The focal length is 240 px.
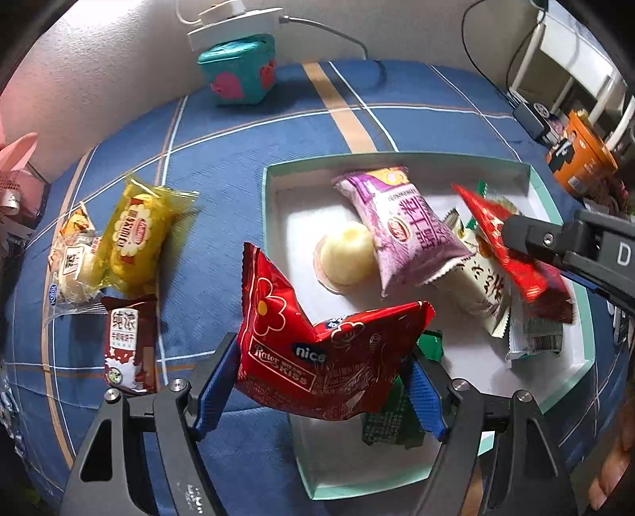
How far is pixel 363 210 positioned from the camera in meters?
0.152

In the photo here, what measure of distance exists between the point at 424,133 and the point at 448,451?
279mm

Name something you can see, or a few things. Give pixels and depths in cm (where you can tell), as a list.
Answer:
- blue plaid cloth (238, 167): 20.6 cm
- teal cube (238, 70): 19.1 cm
- teal-rimmed tray (584, 369)

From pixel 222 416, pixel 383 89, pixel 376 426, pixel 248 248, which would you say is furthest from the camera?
pixel 383 89

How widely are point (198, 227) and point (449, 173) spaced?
231 millimetres

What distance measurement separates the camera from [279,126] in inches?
8.86

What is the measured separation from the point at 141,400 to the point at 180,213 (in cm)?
17.3

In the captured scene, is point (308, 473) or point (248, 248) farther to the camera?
point (308, 473)

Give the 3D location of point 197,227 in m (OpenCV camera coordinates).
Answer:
(-0.100, -0.038, 0.187)

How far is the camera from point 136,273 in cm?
14.6

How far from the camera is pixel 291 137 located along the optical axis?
21.7 cm

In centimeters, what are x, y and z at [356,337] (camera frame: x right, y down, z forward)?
(1.5, 2.3, 8.3)

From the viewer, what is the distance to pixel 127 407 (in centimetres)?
5.7

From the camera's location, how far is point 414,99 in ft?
0.806

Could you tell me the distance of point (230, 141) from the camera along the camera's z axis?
22.0 cm

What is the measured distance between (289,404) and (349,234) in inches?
3.75

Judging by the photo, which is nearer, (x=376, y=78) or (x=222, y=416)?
(x=222, y=416)

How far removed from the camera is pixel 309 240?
0.179 metres
